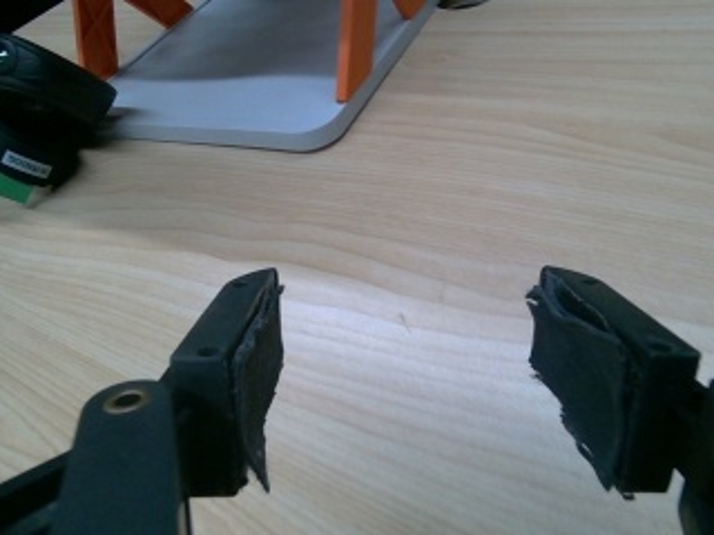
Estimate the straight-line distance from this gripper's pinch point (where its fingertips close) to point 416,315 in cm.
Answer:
8.5

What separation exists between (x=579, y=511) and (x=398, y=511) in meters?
0.053

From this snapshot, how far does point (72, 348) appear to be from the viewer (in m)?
0.227

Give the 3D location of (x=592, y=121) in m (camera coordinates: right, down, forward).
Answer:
(0.121, -0.075, 0.245)

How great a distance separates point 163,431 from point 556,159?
0.735 ft

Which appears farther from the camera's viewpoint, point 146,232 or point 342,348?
point 146,232

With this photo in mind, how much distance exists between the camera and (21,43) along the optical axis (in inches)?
11.68

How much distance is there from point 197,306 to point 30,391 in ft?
0.265

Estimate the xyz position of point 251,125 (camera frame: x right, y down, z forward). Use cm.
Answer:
(-6.4, -8.6, 29.5)

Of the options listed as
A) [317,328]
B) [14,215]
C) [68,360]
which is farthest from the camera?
[14,215]

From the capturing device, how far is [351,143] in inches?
11.07

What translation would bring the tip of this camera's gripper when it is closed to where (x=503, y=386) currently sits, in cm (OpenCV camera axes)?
(4.0, 3.5, 5.5)

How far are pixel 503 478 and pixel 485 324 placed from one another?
5.7 centimetres

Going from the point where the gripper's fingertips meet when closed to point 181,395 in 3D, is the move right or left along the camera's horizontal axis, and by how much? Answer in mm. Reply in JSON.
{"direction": "left", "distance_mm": 36}

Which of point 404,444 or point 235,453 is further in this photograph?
point 404,444

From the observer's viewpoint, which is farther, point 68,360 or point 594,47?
point 594,47

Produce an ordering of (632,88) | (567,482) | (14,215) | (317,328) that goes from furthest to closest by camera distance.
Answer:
(14,215) → (632,88) → (317,328) → (567,482)

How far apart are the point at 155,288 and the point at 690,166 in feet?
0.840

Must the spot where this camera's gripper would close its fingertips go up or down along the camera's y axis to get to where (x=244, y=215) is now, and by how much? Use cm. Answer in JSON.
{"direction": "up", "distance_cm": 3.5}

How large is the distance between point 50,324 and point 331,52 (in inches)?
9.54

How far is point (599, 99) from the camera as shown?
25.5 centimetres

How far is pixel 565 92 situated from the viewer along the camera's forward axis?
0.266m

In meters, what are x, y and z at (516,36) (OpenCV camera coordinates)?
(0.105, -0.153, 0.317)

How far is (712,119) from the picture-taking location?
226 mm

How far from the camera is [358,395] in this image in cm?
17.8

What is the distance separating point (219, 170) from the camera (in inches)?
11.64

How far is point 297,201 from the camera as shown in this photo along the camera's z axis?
25.8cm
